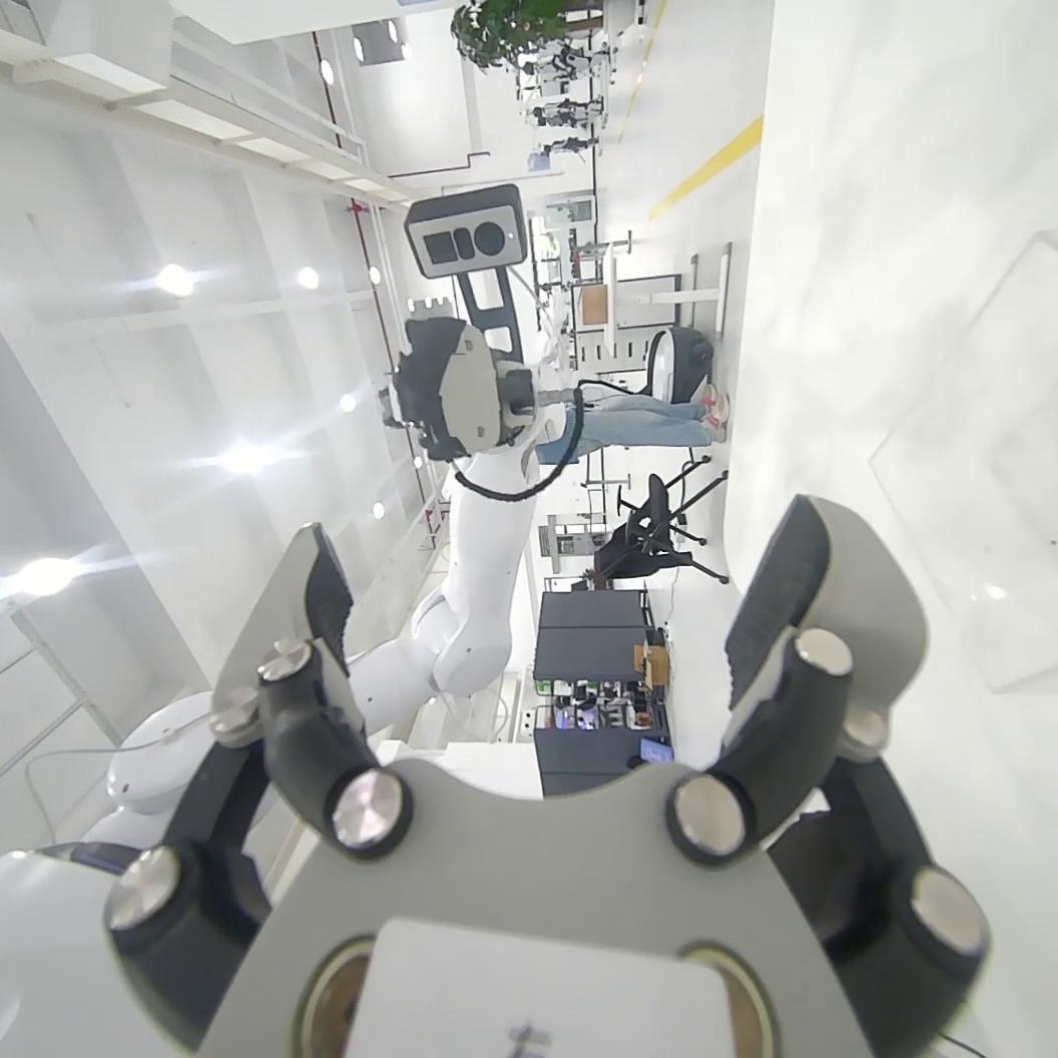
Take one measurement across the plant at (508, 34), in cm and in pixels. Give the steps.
Real span ~ 108.3 cm
Edge pixels: (453, 34), (564, 34)
Span in pixels = 564 - 453 = 111 px
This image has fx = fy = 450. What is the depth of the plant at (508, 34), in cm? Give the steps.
Distance from the camera = focal length * real span / span in pixels = 450 * 108.3 / 111 = 439.1 cm
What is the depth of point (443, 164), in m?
6.376
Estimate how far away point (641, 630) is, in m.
4.762
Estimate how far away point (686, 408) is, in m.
2.555
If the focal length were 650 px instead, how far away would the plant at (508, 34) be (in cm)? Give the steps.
Distance from the camera = focal length * real span / span in pixels = 650 * 108.3 / 111 = 634.2 cm
